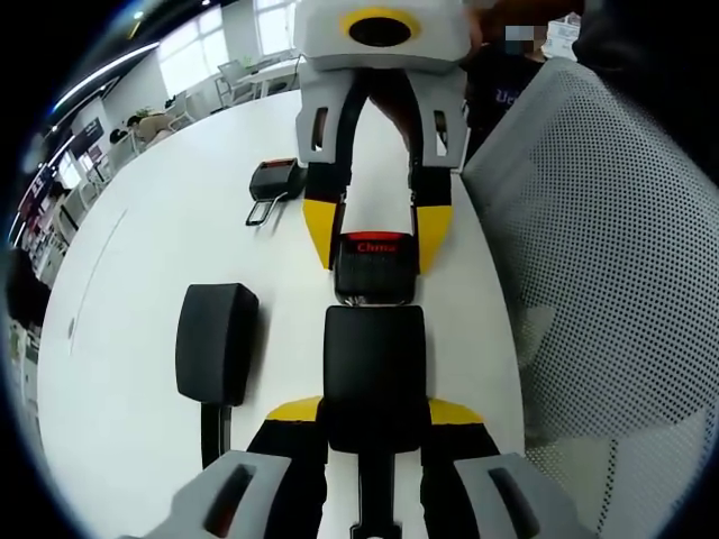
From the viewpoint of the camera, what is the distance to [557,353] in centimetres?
13.0

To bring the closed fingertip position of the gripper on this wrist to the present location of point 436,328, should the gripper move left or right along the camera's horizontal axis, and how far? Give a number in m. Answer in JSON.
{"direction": "right", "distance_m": 0.039}

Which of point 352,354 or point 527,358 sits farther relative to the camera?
point 527,358

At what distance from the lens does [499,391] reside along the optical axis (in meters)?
0.127

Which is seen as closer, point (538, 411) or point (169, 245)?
point (538, 411)

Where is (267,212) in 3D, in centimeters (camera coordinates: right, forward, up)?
(-9.0, 19.1, 6.4)

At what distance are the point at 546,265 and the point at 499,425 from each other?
0.403ft

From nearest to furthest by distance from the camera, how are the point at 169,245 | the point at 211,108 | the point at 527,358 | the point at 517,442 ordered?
the point at 517,442, the point at 527,358, the point at 169,245, the point at 211,108

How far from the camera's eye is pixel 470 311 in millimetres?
154

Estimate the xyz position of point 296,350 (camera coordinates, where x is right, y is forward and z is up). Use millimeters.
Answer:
(-47, 142, -41)

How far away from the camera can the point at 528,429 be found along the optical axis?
127 millimetres

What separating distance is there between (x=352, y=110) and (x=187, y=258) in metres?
0.192

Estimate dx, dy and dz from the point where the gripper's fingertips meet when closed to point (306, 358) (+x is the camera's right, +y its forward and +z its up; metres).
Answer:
(-0.043, 0.024, 0.013)

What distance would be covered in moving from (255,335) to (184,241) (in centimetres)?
14.3

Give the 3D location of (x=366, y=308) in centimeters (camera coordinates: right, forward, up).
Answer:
(-0.2, 12.3, -1.2)

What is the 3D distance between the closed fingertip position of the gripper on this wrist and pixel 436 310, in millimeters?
70

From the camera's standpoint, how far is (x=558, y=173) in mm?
131

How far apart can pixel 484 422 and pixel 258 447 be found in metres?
0.126

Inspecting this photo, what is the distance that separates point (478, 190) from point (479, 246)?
89 mm

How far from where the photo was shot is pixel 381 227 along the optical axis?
18.9cm

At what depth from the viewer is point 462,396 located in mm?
127

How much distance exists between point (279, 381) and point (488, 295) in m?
0.153

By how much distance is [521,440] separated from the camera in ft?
0.359

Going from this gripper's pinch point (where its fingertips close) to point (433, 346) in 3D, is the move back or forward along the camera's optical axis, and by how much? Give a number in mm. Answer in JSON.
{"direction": "forward", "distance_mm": 28}

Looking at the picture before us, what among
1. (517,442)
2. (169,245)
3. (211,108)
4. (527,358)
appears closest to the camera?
(517,442)

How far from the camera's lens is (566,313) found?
0.130 m

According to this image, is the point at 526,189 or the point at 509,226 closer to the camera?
the point at 526,189
